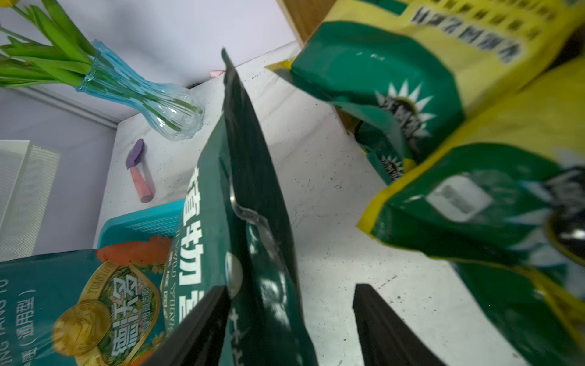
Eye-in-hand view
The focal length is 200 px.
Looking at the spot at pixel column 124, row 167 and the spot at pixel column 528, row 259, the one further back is the spot at pixel column 124, row 167.
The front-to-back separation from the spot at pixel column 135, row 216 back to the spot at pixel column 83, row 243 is 269 millimetres.
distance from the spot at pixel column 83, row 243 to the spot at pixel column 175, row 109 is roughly 526 millimetres
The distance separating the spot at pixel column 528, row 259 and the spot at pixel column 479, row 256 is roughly 13 millimetres.
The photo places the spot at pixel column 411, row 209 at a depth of 73 millimetres.
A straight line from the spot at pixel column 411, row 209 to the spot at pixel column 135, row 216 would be 397 millimetres long.
